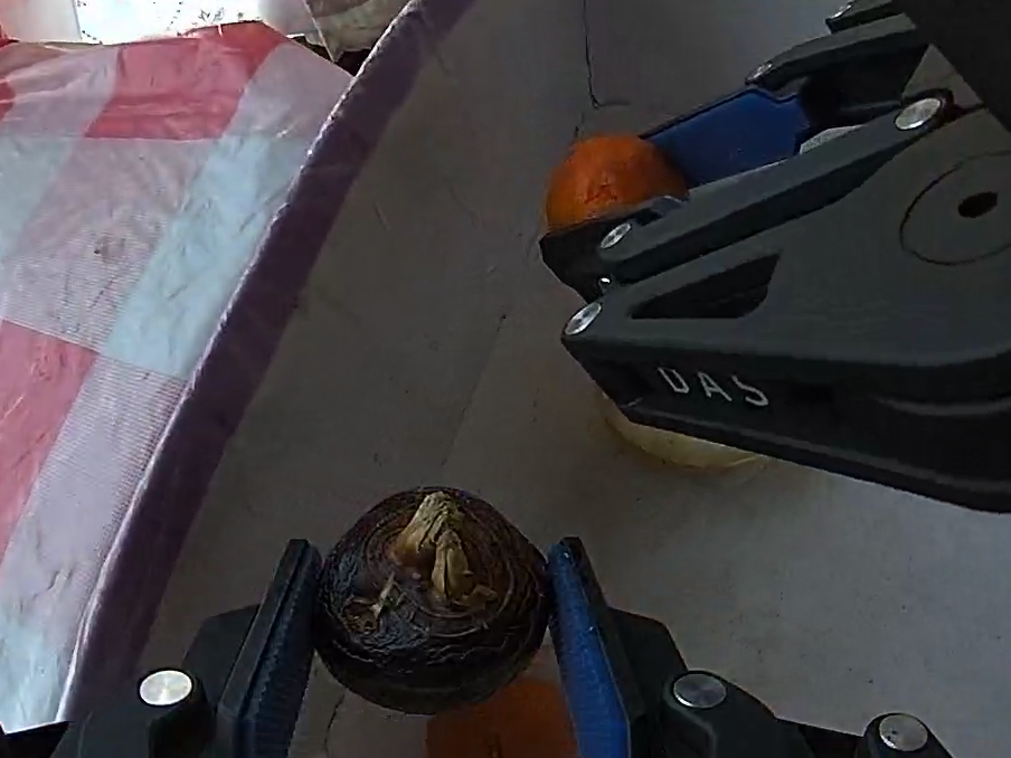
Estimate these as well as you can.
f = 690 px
- Does the part of the purple-rimmed white box seen at (264,280) lie within pixel columns 0 to width / 2?
A: yes
B: no
- A
- If you counted objects on each side of the photo's vertical midline, which side's count, right or left, would leave out the purple-rimmed white box seen at (264,280)?
A: left
B: right
- B
